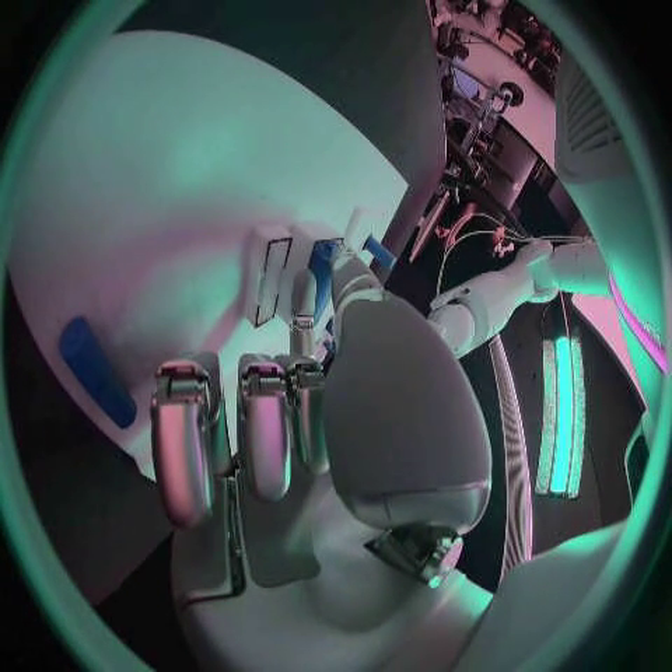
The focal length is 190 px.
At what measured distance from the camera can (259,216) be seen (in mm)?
91

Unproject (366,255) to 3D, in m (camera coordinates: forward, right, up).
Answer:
(0.272, 0.052, 0.096)

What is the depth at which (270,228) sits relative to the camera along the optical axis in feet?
0.326

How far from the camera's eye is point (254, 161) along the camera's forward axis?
68mm

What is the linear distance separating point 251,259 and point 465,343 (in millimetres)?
378

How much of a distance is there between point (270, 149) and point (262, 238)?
0.038m

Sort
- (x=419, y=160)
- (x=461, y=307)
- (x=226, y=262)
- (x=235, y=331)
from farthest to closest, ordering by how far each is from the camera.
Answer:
(x=461, y=307) > (x=419, y=160) > (x=235, y=331) > (x=226, y=262)

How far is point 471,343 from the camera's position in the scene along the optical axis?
0.320 metres

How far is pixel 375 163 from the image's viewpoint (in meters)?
0.148

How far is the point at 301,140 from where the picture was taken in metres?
0.080

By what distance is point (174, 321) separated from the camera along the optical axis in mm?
78

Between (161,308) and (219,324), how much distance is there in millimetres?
42

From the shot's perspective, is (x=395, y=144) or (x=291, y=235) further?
(x=395, y=144)

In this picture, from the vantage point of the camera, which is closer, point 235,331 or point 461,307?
point 235,331

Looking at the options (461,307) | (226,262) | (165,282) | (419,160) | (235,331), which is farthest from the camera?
(461,307)

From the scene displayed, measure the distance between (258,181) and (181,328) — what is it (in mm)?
74

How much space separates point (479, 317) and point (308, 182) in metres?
0.390

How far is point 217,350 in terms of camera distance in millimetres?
120

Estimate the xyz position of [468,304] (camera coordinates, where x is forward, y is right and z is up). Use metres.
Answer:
(0.329, 0.283, 0.050)

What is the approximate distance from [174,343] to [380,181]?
0.217m

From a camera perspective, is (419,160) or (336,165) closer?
(336,165)

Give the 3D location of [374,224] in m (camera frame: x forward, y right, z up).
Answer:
(0.234, 0.058, 0.118)

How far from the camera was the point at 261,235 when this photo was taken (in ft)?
0.304
